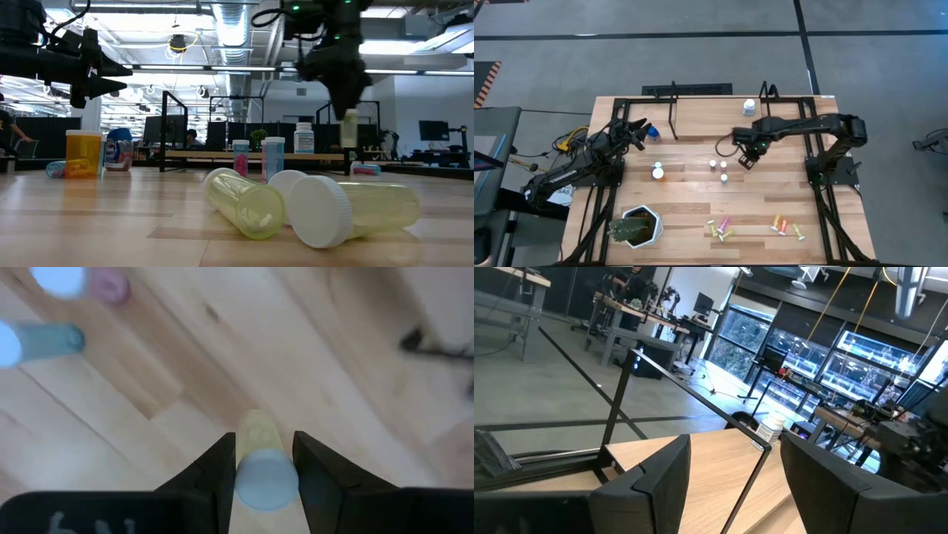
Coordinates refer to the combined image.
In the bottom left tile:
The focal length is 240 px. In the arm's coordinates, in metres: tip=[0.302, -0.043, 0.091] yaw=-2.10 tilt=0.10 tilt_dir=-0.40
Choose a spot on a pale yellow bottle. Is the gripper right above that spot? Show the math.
Pale yellow bottle: at (257, 461)
Spot straight below the gripper: (263, 442)
Offset right in the image ≈ -0.004 m
Offset up in the image ≈ 0.001 m
Image right, in the arm's axes = (cos(yaw), sin(yaw)) = (cos(-2.10), sin(-2.10)) = (-0.505, -0.863)
Image up, in the arm's axes = (-sin(yaw), cos(yaw)) = (0.863, -0.505)
Move = offset right × image right + offset up × image up = -0.004 × (-0.505, -0.863) + 0.001 × (0.863, -0.505) = (0.003, 0.003) m
Goal = tip + move = (0.302, -0.043) + (0.003, 0.003) = (0.305, -0.040) m
Distance to move = √(0.003² + 0.003²) = 0.004 m
Lined up (within 0.02 m)? 0.004 < 0.02, so yes
